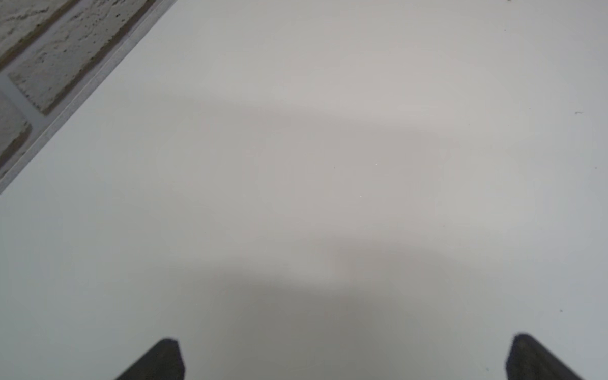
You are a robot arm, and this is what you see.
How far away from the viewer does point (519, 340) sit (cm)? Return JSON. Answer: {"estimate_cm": 8.7}
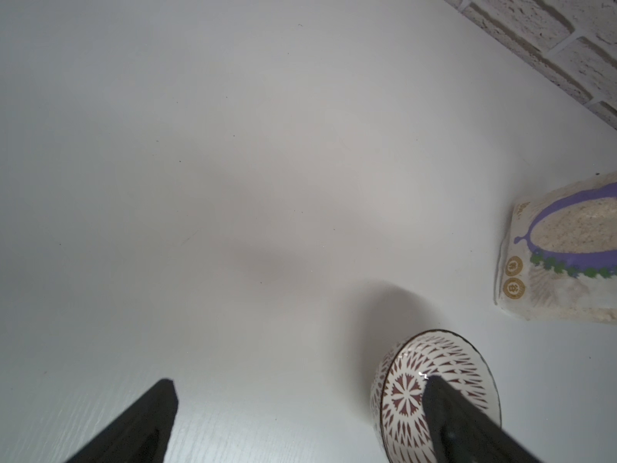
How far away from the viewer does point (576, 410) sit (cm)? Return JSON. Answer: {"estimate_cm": 31.4}
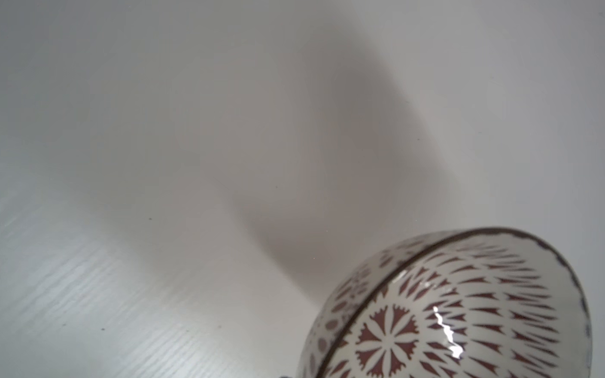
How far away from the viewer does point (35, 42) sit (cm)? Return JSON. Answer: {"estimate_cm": 13.8}
